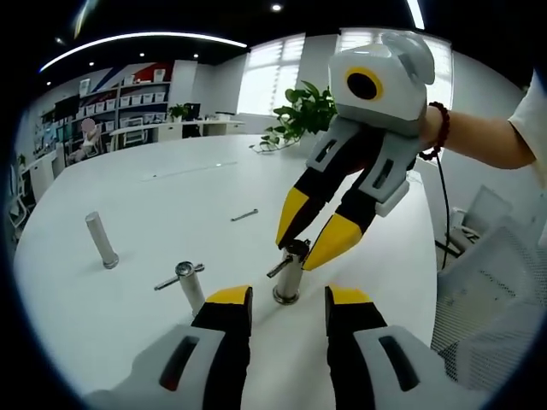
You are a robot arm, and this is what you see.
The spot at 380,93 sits 8.7 cm from the camera.
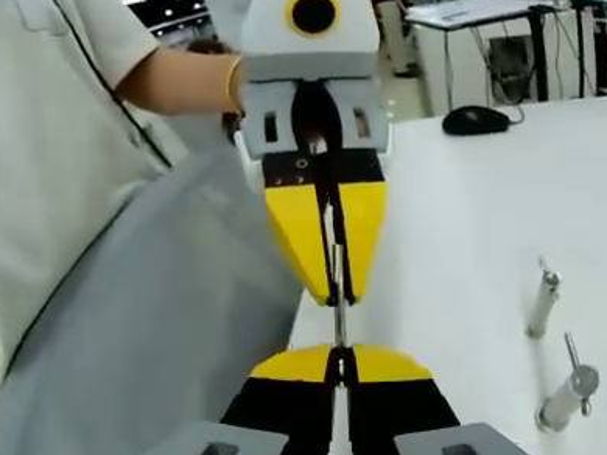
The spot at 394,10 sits 291.0 cm from the camera.
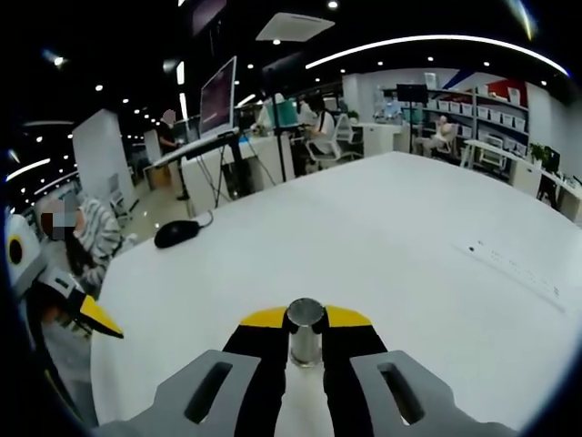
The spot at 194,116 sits 405.8 cm from the camera.
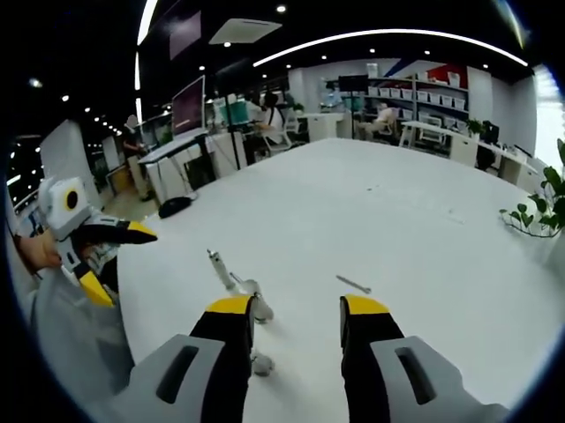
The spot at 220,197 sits 50.1 cm from the camera.
